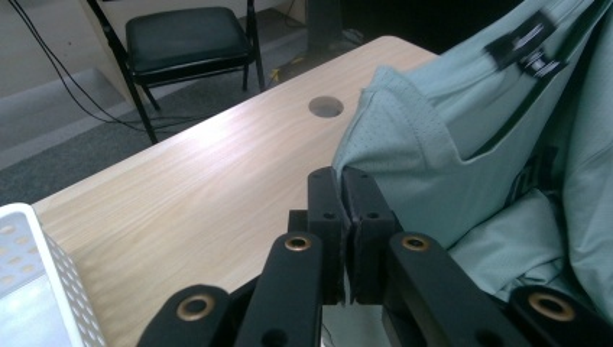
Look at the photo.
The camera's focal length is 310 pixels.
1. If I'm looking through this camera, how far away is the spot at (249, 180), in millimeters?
It's roughly 355 mm from the lens.
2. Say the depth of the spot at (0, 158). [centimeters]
About 120.0 cm.
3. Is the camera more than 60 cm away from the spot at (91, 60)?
yes
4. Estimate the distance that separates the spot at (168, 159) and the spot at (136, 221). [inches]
It's about 3.4 in.
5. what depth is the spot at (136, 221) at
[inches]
I'd estimate 12.4 in.
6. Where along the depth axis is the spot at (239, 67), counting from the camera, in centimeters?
It's roughly 105.3 cm from the lens.
